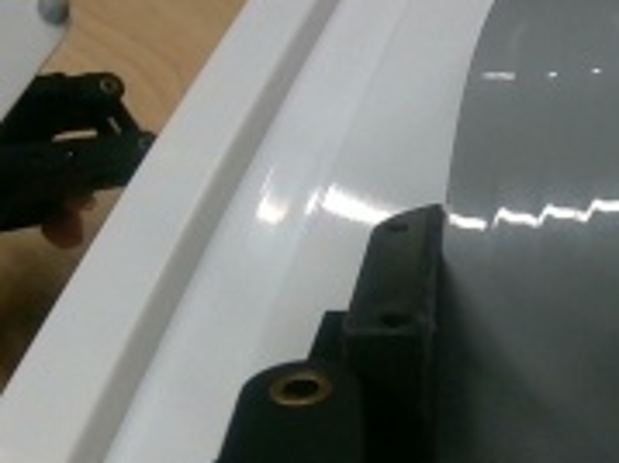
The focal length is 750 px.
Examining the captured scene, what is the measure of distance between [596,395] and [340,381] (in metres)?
0.032

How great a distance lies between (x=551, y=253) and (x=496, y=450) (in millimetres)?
25

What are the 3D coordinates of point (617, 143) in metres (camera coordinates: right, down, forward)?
(0.038, -0.011, 0.089)

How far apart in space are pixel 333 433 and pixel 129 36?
0.393m

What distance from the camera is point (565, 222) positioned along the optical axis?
0.285ft

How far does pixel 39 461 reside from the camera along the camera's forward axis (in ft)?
0.354

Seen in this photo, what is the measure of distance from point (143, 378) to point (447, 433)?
5.8cm

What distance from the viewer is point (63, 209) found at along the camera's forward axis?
0.235 meters

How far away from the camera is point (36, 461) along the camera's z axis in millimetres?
108

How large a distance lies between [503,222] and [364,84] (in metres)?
0.098

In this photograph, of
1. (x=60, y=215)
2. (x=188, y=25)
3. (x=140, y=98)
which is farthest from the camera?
(x=188, y=25)

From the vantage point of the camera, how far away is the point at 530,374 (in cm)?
8.7

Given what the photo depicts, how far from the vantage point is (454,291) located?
91mm

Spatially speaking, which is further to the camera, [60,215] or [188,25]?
[188,25]

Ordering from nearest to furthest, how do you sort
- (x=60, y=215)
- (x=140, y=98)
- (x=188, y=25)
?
(x=60, y=215) → (x=140, y=98) → (x=188, y=25)

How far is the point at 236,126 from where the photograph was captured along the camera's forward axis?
0.559 ft

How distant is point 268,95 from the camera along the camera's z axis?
0.177 m

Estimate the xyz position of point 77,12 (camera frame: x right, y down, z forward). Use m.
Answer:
(-0.126, -0.123, 0.453)

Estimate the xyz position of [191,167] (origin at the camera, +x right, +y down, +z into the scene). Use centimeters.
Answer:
(-2.4, -1.3, 16.5)

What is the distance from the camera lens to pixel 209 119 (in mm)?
174

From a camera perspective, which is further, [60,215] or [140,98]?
[140,98]
